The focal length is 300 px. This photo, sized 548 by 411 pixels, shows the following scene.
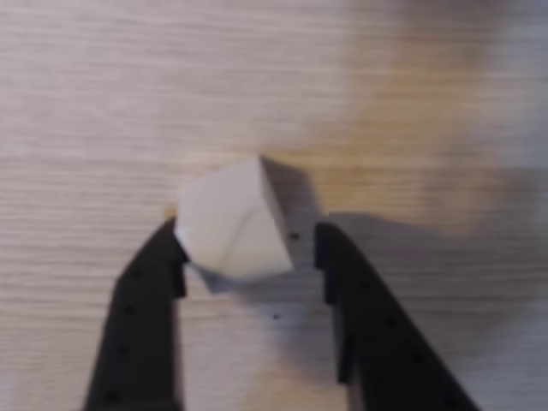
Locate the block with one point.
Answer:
(232,218)

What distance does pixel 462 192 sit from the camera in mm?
130

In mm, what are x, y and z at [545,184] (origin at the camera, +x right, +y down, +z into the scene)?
(122, -11, 131)

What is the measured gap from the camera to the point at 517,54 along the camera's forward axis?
0.115 meters

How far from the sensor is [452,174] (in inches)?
5.02

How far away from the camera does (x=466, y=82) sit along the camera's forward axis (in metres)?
0.117

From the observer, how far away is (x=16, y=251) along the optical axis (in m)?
0.128

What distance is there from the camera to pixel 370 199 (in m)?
0.128

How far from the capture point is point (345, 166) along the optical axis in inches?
4.87

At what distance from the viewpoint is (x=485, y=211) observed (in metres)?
0.133

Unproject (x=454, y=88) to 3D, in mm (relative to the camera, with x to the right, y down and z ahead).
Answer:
(72, -48, 118)
